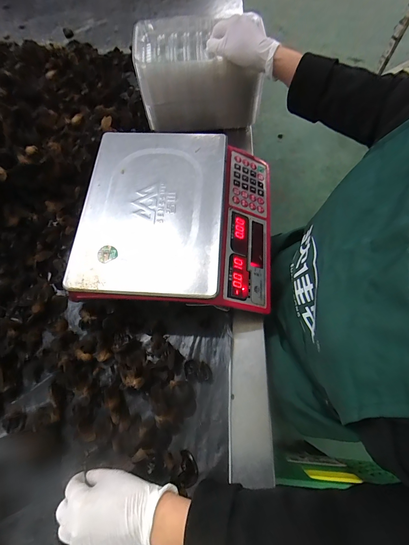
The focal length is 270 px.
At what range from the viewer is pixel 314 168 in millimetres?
1574

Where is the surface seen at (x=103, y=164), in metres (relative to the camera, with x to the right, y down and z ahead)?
(-0.169, -0.179, 0.449)

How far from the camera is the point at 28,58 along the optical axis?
603 mm

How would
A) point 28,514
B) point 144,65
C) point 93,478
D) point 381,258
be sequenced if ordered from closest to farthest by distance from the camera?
point 381,258
point 93,478
point 28,514
point 144,65

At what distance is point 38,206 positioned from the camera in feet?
1.702

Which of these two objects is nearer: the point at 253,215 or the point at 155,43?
the point at 253,215

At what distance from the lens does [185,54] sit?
0.528 m

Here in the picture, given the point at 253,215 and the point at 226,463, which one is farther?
the point at 253,215

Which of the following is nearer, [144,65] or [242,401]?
[242,401]

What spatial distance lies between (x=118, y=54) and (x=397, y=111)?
741mm

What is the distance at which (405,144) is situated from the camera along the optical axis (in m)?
0.228

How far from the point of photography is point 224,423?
1.304 feet

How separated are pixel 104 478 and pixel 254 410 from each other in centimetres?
21.4

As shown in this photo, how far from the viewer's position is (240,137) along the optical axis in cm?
63.6

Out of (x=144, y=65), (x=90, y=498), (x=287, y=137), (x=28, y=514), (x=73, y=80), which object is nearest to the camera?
(x=90, y=498)

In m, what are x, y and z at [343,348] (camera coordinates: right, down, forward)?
(0.126, 0.069, 0.245)

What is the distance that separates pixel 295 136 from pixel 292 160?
0.619 ft

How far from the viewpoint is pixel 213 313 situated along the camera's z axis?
1.512ft

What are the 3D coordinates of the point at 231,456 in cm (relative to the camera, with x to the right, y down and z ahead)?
(3.8, 26.0, 38.3)

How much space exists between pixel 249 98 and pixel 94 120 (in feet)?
1.080

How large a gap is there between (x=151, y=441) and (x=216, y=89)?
2.040 feet

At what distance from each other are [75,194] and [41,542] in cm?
53.8

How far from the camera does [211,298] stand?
36.8cm
